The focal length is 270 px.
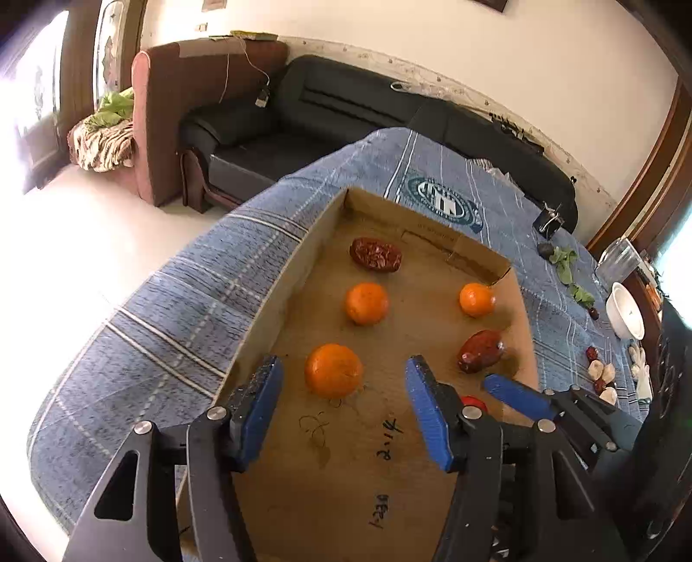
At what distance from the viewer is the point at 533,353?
0.181 meters

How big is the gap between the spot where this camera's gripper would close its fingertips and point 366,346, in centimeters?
5.5

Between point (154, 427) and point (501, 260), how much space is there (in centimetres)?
31.4

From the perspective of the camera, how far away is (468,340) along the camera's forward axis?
192 mm

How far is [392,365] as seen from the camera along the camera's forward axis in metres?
0.179

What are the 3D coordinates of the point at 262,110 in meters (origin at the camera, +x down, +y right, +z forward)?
(-0.957, -0.435, 1.128)

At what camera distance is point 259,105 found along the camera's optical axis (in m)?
1.137

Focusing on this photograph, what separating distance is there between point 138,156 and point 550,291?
5.441ft

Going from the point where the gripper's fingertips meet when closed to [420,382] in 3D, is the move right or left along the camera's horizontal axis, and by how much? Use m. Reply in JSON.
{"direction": "right", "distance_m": 0.030}

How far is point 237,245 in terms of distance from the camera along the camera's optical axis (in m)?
0.203

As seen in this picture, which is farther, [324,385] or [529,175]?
[529,175]

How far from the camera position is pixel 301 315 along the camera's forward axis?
0.608ft

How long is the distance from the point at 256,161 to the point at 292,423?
110.5 cm

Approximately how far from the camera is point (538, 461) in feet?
0.160

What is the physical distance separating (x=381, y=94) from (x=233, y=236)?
1.307 metres

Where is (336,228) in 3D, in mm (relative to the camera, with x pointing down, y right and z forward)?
(-60, -8, 251)

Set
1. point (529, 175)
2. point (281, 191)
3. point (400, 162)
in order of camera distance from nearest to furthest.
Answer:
point (281, 191)
point (400, 162)
point (529, 175)

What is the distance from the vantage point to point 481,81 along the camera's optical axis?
3.163ft

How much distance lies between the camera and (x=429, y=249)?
0.270 metres

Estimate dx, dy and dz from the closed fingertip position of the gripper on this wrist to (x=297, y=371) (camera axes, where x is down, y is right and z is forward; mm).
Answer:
(15, -29, 29)

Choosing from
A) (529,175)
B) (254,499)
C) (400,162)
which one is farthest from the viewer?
(529,175)

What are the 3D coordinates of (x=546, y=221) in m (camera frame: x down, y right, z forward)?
(-0.151, 0.440, 0.442)

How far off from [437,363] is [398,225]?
143mm

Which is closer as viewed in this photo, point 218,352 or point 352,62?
point 218,352

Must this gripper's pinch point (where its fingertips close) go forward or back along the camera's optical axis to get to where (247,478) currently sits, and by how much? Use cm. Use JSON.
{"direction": "back", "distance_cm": 2.0}

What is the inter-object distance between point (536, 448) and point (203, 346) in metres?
0.174

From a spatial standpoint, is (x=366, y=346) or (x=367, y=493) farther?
(x=366, y=346)
